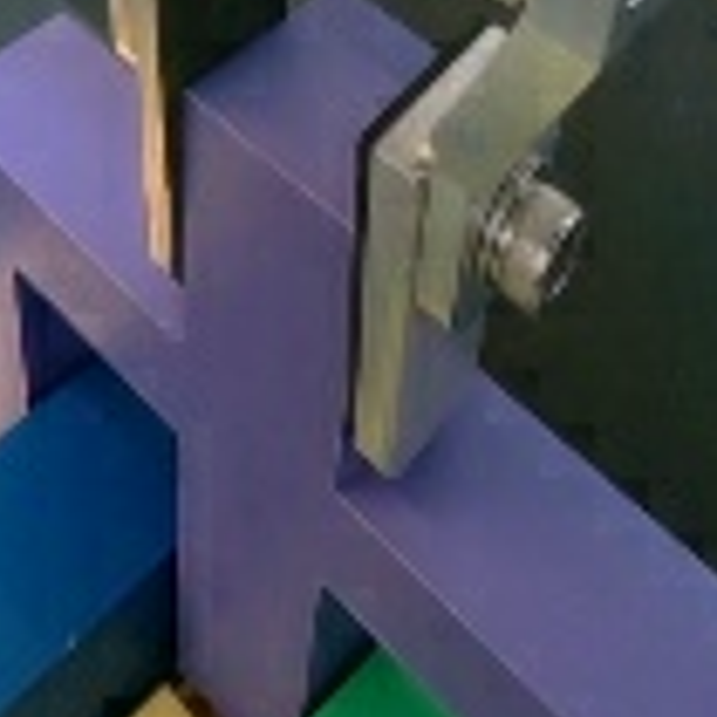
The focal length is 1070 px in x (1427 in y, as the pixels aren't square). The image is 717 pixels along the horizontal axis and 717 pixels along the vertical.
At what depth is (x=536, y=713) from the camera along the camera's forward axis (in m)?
0.13

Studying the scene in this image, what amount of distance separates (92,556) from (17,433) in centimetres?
2.6

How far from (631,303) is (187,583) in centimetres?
15.1

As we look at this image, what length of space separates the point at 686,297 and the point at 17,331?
6.68 inches

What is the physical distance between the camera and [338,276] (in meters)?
0.13

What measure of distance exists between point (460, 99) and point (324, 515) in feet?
0.17

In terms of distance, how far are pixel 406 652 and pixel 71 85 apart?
95mm

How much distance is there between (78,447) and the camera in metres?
0.20

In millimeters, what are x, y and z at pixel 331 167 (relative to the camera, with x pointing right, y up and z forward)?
(-4, 17, 129)

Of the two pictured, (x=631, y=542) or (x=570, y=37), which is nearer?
(x=570, y=37)

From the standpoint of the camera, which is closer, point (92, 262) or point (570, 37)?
point (570, 37)

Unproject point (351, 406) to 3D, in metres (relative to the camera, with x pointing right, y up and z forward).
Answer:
(-0.001, -0.005, 0.137)

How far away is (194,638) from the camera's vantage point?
19.4 cm

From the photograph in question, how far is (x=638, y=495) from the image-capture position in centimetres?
30.0

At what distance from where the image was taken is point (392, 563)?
0.14 meters

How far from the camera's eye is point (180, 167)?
0.466ft

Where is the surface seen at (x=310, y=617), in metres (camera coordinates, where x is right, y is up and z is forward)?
(-0.007, -0.030, 0.163)

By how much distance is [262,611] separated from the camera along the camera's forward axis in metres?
0.17

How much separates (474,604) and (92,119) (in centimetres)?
9.2

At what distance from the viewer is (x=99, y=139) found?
0.589ft
